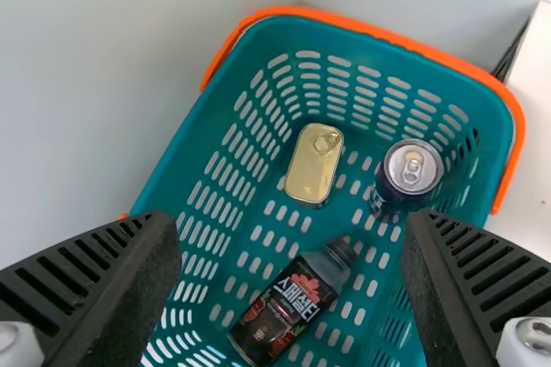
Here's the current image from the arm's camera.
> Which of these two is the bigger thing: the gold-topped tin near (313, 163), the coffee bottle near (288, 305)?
The coffee bottle.
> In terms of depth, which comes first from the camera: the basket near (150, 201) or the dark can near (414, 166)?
The basket.
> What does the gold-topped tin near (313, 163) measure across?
5.6 cm.
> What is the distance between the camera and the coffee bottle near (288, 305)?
41.3 cm.
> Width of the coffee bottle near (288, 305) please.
5.9 cm.
